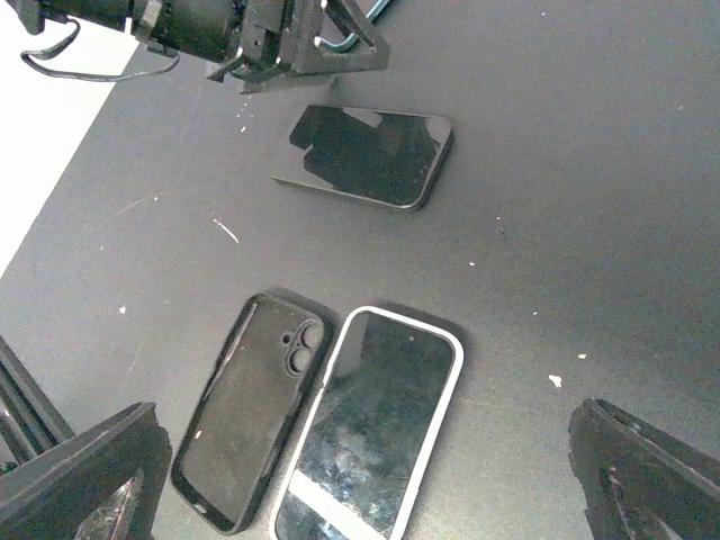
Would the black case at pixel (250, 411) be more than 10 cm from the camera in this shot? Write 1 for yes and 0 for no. 1
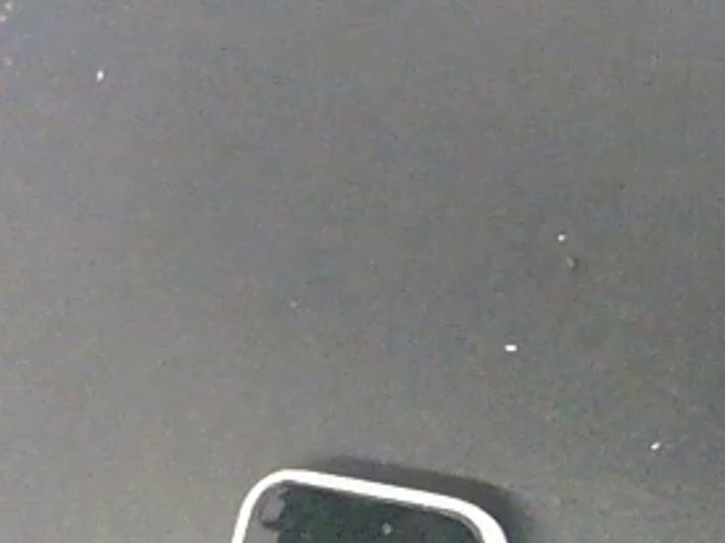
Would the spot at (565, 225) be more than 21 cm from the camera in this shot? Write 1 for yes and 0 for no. 1
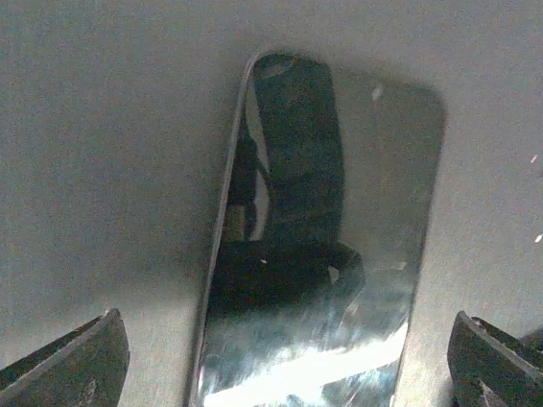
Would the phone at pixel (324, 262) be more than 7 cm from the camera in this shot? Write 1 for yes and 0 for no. 1
